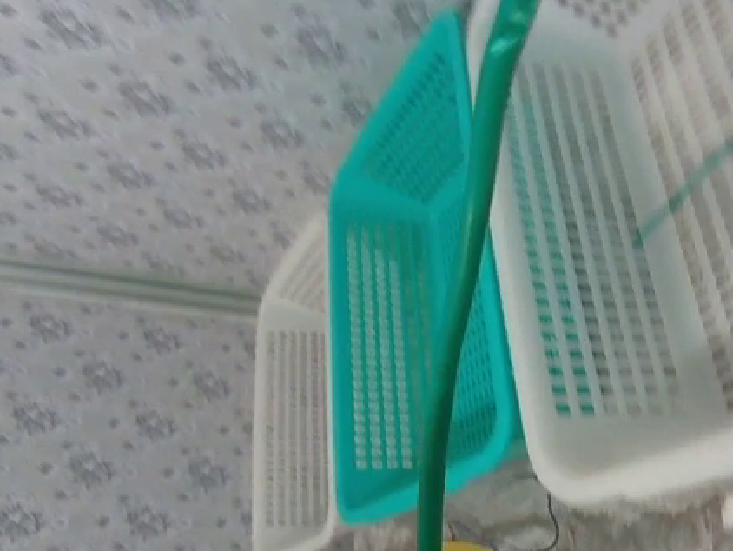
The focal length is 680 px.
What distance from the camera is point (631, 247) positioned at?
1.317ft

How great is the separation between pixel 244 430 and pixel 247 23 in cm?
49.8

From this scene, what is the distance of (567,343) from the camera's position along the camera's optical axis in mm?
362

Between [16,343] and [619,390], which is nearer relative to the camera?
[619,390]

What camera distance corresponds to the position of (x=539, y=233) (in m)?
0.40

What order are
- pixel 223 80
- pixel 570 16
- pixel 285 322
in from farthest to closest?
pixel 285 322 → pixel 223 80 → pixel 570 16

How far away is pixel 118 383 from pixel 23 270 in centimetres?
17.7

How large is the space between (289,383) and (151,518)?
0.741 ft

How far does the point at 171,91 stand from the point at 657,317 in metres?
0.48

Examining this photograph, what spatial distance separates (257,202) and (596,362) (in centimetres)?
51.4

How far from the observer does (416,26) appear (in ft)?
1.96

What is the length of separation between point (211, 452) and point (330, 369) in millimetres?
303

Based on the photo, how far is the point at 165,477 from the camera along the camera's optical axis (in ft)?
2.63

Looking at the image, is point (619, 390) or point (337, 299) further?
point (337, 299)

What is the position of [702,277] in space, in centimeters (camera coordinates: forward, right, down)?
(37.3, 19.1, 0.1)

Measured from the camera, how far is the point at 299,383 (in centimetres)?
87.8

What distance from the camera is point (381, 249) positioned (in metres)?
0.69

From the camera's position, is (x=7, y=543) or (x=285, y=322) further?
(x=285, y=322)

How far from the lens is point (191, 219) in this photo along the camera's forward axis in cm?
81.3

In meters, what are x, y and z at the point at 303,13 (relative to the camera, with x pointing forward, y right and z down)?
(0.582, -0.051, -0.215)

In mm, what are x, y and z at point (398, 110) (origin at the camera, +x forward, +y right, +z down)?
(609, 29, -144)

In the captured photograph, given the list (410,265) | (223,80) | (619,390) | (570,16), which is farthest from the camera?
(410,265)

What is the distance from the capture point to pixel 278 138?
0.70 metres
